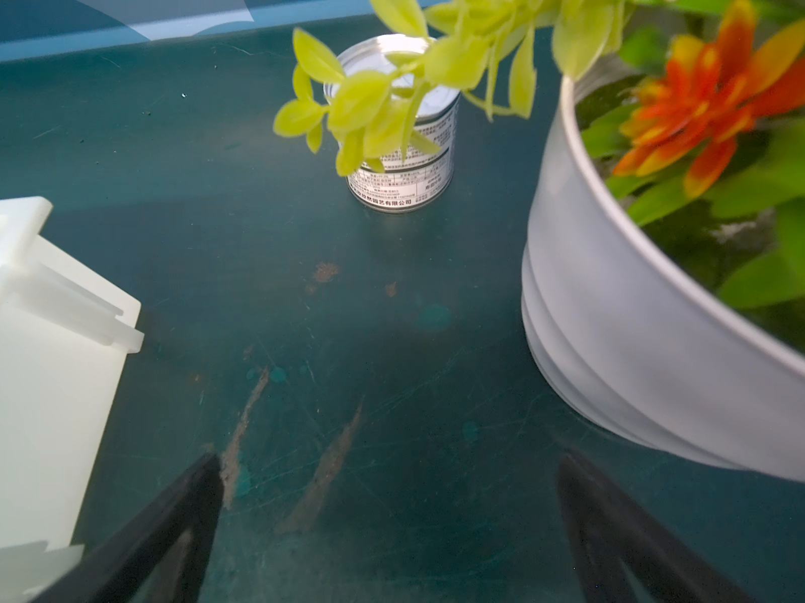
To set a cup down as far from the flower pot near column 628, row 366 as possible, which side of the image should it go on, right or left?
left
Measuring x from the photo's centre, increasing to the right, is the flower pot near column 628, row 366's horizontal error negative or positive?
positive
